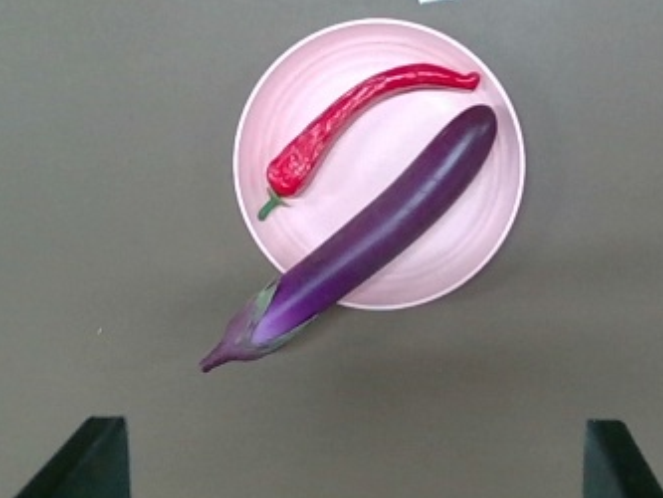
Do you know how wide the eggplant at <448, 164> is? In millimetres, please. 35 millimetres
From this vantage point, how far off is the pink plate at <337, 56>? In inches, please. 20.9 inches
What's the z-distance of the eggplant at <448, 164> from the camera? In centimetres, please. 49.3 centimetres
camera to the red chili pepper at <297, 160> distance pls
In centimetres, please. 52.0 centimetres
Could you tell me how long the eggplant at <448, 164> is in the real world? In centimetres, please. 22.9 centimetres
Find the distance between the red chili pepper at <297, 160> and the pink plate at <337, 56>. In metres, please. 0.076 metres
